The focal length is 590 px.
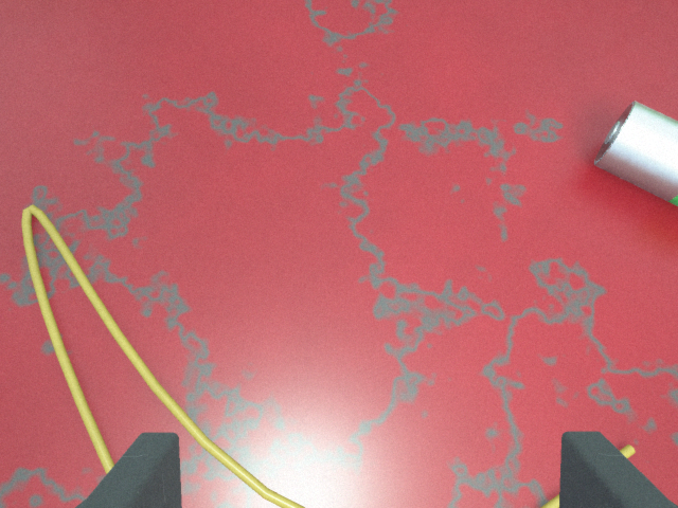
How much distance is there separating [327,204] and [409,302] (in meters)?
0.059

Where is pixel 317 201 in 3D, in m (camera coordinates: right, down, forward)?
(-0.010, -0.024, 0.271)

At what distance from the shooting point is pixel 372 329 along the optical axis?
9.74 inches

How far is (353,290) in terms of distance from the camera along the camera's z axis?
0.834 ft

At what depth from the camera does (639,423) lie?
237 millimetres

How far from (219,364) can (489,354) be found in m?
0.112

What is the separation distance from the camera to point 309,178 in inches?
10.86

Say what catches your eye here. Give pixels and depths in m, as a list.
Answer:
- battery (643, 151): 0.258 m

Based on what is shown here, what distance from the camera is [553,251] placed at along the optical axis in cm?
26.7

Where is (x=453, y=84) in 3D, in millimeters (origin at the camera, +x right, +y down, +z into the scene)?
(59, -88, 303)

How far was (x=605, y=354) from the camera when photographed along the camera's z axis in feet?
0.815

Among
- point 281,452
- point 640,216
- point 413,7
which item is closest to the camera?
point 281,452

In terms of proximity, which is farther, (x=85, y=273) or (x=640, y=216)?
(x=640, y=216)

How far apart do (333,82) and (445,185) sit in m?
0.080

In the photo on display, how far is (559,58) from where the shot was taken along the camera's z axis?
1.029ft

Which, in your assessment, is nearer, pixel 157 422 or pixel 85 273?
pixel 157 422

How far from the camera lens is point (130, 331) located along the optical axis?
24.2 centimetres

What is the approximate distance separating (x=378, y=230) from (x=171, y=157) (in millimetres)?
104
